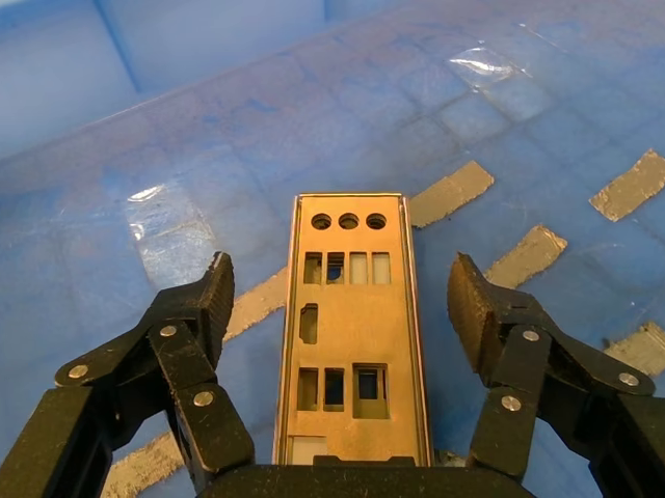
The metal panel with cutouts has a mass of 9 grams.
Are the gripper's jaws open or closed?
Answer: The gripper's jaws are open, with a gap between them.
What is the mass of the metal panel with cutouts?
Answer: The metal panel has a mass of 9 grams.
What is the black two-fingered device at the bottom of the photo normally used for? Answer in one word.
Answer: Gripping
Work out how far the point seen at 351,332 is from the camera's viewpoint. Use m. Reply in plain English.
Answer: Its depth is about 0.160 m.
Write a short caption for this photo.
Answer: Metal panel with cutouts between black robot fingers
